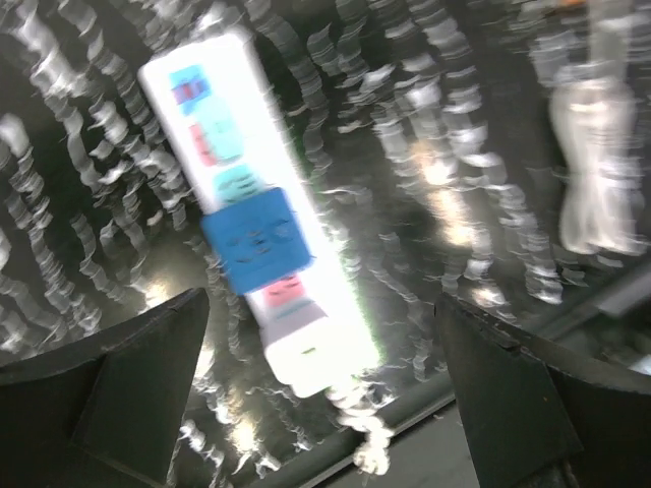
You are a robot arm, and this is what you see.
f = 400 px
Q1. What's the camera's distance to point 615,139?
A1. Approximately 0.435 metres

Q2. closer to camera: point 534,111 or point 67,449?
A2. Point 67,449

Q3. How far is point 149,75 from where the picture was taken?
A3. Approximately 0.302 metres

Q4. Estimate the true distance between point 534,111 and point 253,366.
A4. Approximately 0.382 metres

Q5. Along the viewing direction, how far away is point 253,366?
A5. Approximately 0.363 metres

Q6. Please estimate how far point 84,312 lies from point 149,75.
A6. Approximately 0.200 metres

